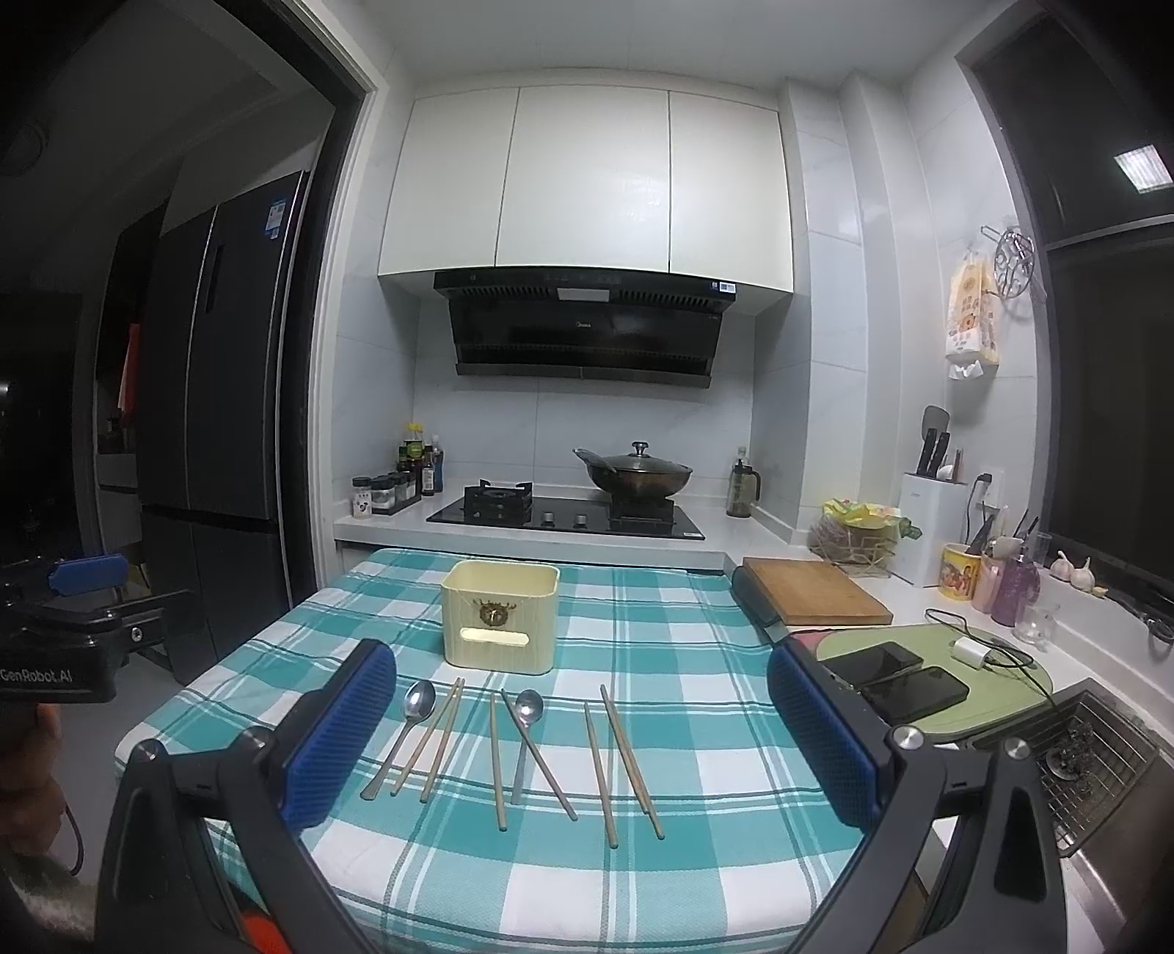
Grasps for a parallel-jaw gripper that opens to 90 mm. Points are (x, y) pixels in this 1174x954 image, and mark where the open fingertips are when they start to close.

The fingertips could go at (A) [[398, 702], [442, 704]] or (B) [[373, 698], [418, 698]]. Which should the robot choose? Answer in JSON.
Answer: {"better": "A", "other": "finger_hits_object"}

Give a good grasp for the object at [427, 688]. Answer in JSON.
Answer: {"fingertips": [[396, 704], [442, 702]]}

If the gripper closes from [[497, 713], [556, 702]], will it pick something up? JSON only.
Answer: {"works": true}

